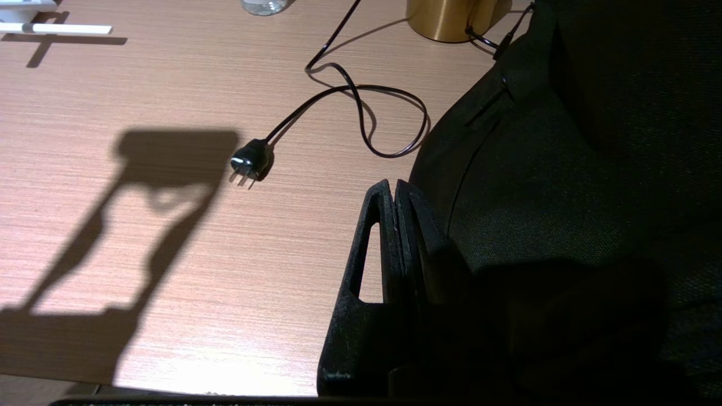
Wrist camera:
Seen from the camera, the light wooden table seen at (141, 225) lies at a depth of 13.5 in.
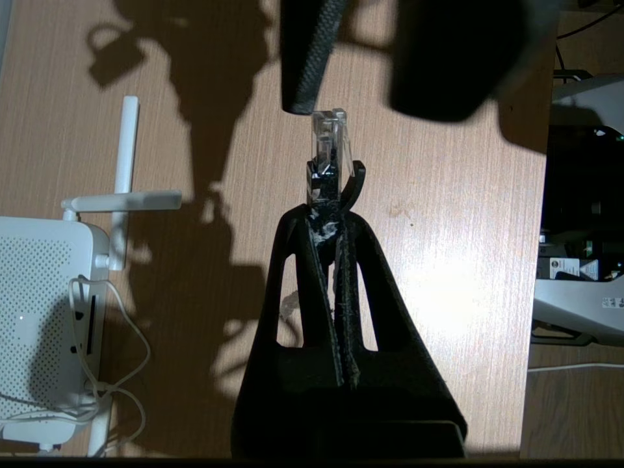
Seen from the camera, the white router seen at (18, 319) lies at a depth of 14.4 in.
